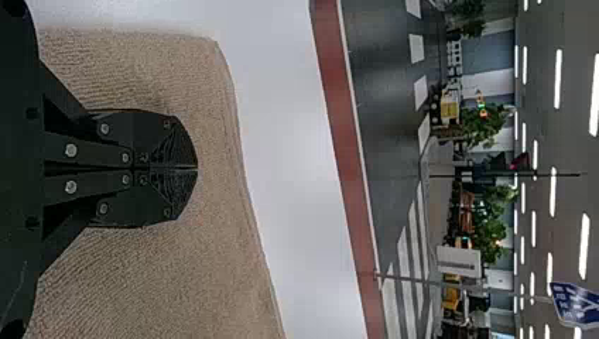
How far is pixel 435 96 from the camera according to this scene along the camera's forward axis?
28.958ft

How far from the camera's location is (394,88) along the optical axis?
459.0 centimetres

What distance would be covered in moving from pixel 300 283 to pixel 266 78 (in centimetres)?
24.7

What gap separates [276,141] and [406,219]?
4.964 metres

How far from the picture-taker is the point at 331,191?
0.453 meters

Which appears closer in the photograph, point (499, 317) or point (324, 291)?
point (324, 291)

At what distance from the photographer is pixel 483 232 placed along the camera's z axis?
971.5 cm

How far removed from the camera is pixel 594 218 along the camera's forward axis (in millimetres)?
4862

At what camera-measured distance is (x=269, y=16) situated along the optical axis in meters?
0.332

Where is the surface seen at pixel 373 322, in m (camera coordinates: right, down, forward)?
(0.832, 1.738, 3.418)

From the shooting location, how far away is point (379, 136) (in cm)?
376.2

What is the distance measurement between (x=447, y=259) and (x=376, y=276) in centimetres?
431.1

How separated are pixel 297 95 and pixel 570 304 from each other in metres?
3.216

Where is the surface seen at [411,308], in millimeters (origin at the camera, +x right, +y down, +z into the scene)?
(1832, 2297, 4967)

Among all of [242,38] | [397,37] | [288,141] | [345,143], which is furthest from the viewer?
[397,37]

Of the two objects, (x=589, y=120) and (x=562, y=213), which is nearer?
(x=589, y=120)

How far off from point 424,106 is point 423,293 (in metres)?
4.139

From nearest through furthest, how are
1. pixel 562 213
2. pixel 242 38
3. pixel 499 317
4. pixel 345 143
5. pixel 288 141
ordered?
pixel 242 38
pixel 288 141
pixel 345 143
pixel 562 213
pixel 499 317

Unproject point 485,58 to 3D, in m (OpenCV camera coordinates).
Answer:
(7.502, -4.436, 12.255)

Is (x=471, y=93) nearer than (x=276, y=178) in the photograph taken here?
No

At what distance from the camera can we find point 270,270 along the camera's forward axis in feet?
1.088

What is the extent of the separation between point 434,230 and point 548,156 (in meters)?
3.242

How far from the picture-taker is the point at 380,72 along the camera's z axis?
3940 mm
